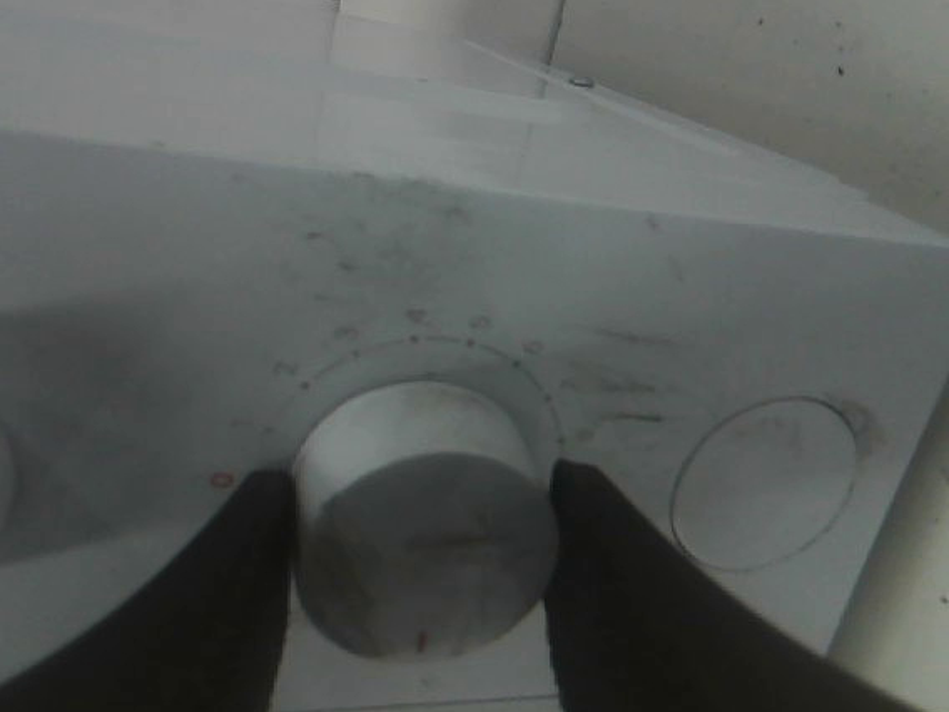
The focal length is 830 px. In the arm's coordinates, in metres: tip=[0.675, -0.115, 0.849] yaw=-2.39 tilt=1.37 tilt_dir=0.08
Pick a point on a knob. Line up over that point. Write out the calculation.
Knob: pixel (425, 528)
Going straight down, the gripper lands at: (415, 528)
Error right in the picture ≈ 0.011 m
Error up in the picture ≈ -0.001 m
Picture right, in the arm's axes = (cos(yaw), sin(yaw)) = (cos(-2.39), sin(-2.39)) = (-0.731, -0.683)
Picture up, in the arm's axes = (-sin(yaw), cos(yaw)) = (0.683, -0.731)
Move = error right × picture right + error up × picture up = 0.011 × (-0.731, -0.683) + (-0.001) × (0.683, -0.731) = (-0.009, -0.007) m
New position = tip + move = (0.675, -0.115) + (-0.009, -0.007) = (0.666, -0.122) m
Length of the move = √((-0.009)² + (-0.007)²) = 0.011 m
Lined up before moving (within 0.02 m)? 0.011 < 0.02, so yes
